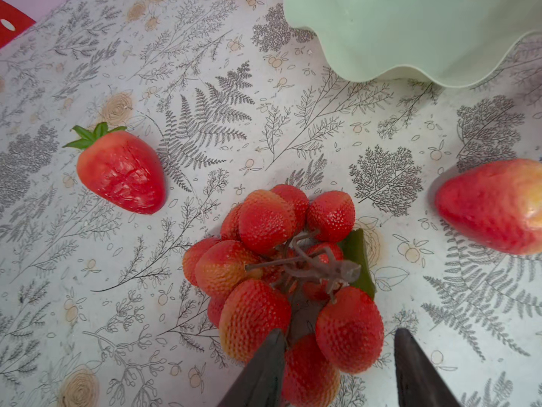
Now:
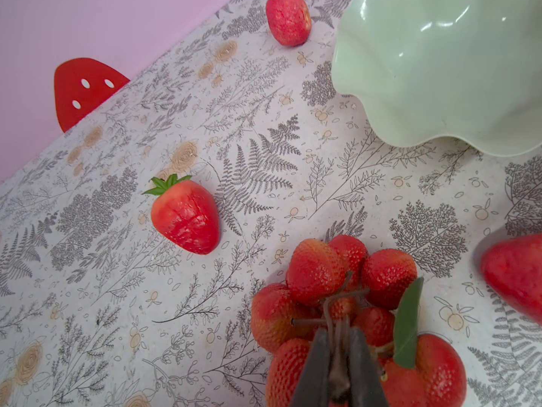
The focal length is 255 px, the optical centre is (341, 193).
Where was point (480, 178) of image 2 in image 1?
[435, 121]
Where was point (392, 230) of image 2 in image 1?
[352, 175]
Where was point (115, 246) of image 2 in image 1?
[36, 214]
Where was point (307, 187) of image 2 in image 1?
[263, 137]
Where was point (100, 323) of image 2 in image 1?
[24, 301]
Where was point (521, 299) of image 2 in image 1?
[469, 223]
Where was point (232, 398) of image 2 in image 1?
[191, 355]
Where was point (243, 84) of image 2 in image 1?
[184, 27]
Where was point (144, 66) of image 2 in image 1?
[54, 5]
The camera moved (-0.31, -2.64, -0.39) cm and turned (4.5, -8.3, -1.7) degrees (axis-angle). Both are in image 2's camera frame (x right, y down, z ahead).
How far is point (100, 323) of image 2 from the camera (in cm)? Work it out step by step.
Same point in image 1: (24, 301)
Lens distortion: small, but non-square pixels can throw off triangulation
Estimated depth ~ 28.8 cm
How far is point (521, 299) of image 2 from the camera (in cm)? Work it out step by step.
Same point in image 1: (469, 223)
Lens distortion: small, but non-square pixels can throw off triangulation
Estimated depth ~ 15.5 cm
